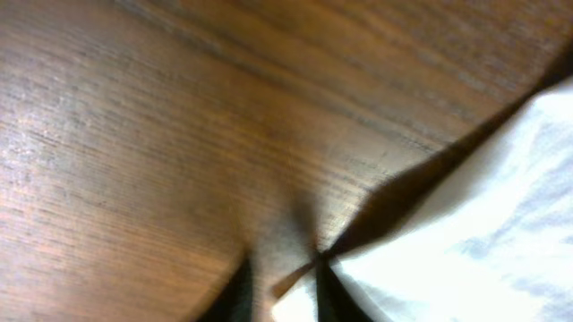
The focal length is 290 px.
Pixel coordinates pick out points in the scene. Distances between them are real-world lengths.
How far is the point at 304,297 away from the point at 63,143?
9.0cm

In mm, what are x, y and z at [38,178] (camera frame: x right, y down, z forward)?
(-67, 5, 78)

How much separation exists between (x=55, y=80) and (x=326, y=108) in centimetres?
6.2

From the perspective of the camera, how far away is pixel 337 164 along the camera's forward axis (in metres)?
0.08

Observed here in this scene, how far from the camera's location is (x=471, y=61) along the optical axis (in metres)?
0.07

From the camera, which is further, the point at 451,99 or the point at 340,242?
the point at 340,242

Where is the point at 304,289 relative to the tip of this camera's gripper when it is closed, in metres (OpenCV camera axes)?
(0.007, 0.012, 0.009)

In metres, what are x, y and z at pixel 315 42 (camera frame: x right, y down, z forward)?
(0.006, -0.026, 0.063)

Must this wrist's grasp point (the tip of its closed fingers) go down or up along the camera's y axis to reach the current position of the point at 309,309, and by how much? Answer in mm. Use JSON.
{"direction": "down", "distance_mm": 23}

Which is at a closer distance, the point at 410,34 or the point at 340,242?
the point at 410,34

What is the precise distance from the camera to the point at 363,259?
9.5 cm

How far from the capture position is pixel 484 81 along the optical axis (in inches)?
2.71

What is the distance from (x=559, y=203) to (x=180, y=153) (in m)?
0.11

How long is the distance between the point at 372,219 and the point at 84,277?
9.8 centimetres

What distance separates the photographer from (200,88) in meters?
0.07

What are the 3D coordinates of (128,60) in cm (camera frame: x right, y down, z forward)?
(-3.5, -2.2, 6.3)

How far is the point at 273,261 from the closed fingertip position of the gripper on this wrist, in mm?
4

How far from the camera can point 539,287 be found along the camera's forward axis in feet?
0.35

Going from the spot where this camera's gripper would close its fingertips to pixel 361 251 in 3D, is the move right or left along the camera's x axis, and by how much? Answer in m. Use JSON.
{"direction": "right", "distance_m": 0.025}

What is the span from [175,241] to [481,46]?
9.7cm

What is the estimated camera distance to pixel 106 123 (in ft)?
0.23

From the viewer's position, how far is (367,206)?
8.6 centimetres

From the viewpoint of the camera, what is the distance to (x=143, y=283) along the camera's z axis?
100 millimetres
